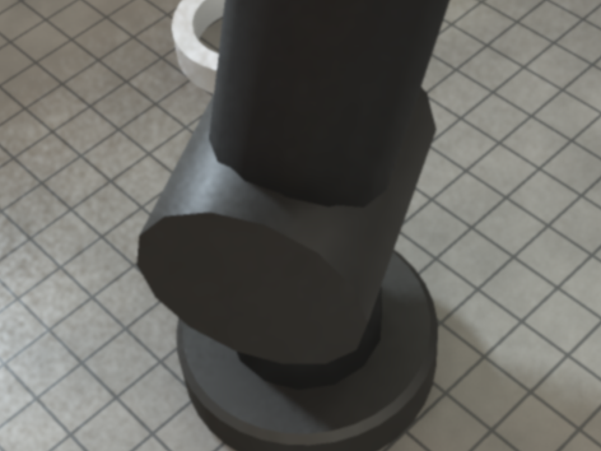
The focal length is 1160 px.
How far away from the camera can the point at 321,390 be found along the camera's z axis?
23.38 inches

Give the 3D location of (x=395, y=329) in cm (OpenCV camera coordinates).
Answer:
(5.0, 5.5, 61.4)

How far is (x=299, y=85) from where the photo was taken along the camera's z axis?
16.40 inches

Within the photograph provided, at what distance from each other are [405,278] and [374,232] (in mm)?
147

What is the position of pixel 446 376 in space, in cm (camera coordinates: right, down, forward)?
(7.9, 8.2, 63.5)

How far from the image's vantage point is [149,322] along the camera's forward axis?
2.192 ft

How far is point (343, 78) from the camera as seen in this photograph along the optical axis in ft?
1.348

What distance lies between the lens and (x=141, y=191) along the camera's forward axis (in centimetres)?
73.0

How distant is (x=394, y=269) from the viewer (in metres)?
0.638

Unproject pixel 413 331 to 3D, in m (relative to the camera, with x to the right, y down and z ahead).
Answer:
(0.059, 0.056, 0.612)

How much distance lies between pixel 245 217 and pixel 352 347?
8.6 centimetres

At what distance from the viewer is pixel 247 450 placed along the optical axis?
23.64 inches

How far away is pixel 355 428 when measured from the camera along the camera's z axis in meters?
0.581

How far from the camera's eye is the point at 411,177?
20.84 inches
